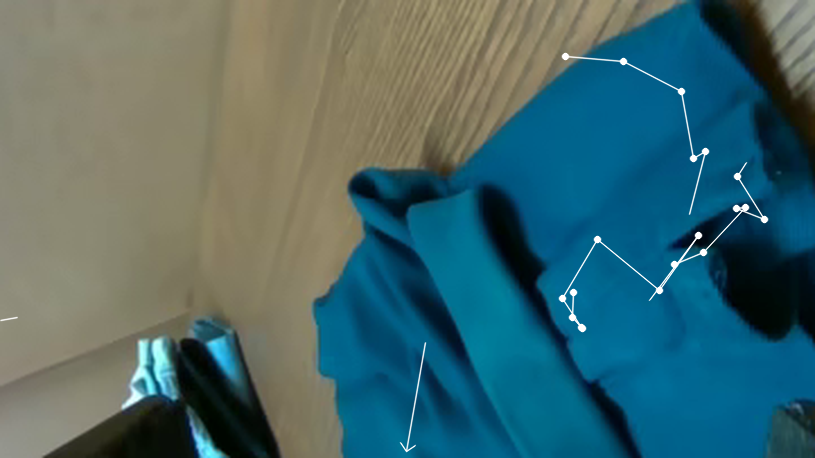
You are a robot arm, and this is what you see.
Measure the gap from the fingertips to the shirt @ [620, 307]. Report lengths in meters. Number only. 0.161
